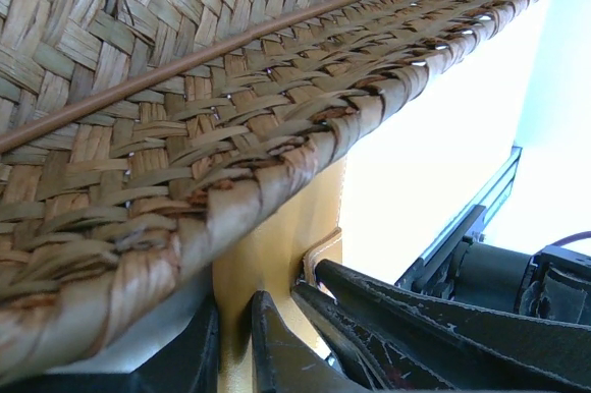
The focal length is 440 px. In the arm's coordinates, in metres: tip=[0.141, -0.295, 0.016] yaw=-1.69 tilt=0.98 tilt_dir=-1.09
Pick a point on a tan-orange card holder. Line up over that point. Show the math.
Tan-orange card holder: pixel (275, 255)
Spot straight below the gripper: (237, 301)
Offset right in the image: about 0.010 m
Offset up in the image: about 0.015 m
Image right, in the arm's axes = (cos(yaw), sin(yaw)) = (cos(-1.69), sin(-1.69)) = (-0.119, -0.993)
Image up, in the arm's axes = (-sin(yaw), cos(yaw)) = (0.993, -0.119)
Move = offset right * image right + offset up * image up = 0.010 * (-0.119, -0.993) + 0.015 * (0.993, -0.119) = (0.014, -0.012) m
Goal = tip + move = (0.141, -0.295) + (0.014, -0.012) = (0.155, -0.307) m
Distance to move = sqrt(0.014^2 + (-0.012)^2) = 0.018 m
Lined up before moving (within 0.02 m)? 0.018 < 0.02, so yes
